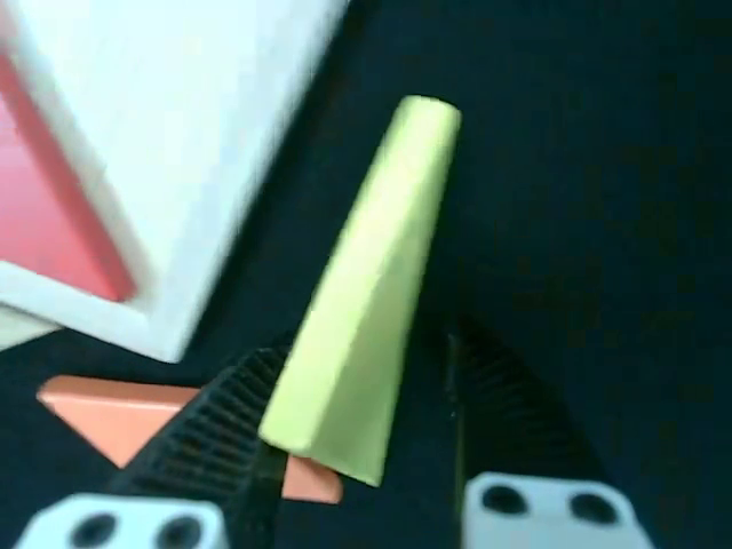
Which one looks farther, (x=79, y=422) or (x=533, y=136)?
(x=79, y=422)

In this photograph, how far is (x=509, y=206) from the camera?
0.348 ft

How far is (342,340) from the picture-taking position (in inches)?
3.53

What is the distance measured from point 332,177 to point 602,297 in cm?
6.5

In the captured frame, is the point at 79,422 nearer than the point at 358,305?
No

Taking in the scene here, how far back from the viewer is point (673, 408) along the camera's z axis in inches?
4.95

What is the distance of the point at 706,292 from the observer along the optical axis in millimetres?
113

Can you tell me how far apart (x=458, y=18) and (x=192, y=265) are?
0.069m

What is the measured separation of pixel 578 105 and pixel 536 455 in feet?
0.209

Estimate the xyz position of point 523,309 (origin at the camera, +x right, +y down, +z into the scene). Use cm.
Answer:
(3.6, 0.9, 11.6)

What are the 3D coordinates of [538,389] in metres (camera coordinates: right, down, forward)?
(0.034, 0.023, 0.098)

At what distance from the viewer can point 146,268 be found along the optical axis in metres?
0.110

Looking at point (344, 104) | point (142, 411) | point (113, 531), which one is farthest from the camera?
point (142, 411)

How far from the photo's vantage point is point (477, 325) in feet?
0.380

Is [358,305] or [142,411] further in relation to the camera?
[142,411]

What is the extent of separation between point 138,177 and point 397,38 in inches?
2.24

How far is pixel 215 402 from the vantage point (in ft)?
0.323

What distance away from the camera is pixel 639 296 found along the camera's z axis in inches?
4.47

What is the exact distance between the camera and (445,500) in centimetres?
13.9

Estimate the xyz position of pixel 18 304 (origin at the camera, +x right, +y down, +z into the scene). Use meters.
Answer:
(-0.071, 0.008, 0.109)

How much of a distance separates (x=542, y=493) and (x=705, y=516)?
0.317 ft

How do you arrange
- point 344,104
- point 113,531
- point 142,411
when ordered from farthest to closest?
1. point 142,411
2. point 344,104
3. point 113,531

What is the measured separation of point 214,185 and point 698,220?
3.86 inches
